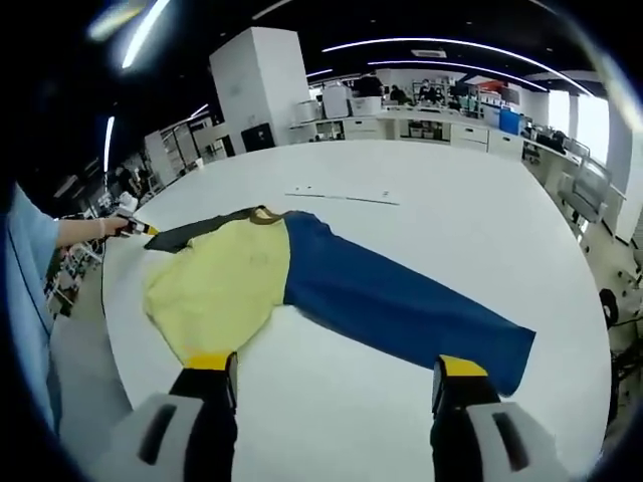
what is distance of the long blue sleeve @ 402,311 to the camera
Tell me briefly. From where the picture was taken, the long blue sleeve @ 402,311 is about 21.6 centimetres away.
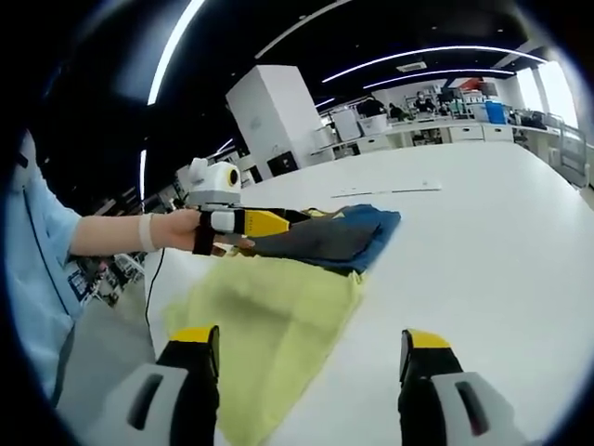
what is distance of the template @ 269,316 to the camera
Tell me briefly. From where the picture was taken, the template @ 269,316 is about 22.8 centimetres away.
